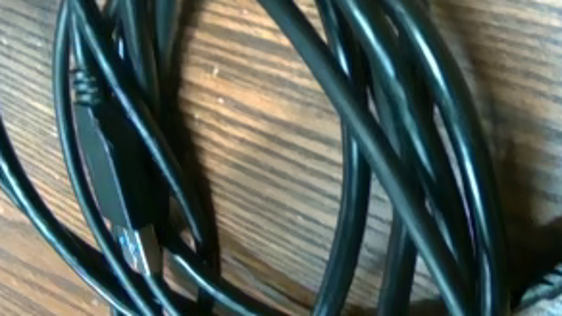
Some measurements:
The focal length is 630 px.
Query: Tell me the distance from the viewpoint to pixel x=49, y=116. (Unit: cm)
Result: It's about 17.8cm away.
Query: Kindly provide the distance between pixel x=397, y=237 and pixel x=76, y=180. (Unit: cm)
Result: That's roughly 8.4cm.
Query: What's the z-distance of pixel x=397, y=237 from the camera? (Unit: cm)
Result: Somewhere near 10.2cm.
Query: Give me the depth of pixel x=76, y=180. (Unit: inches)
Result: I'd estimate 5.9in.
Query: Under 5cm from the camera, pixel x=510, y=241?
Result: No
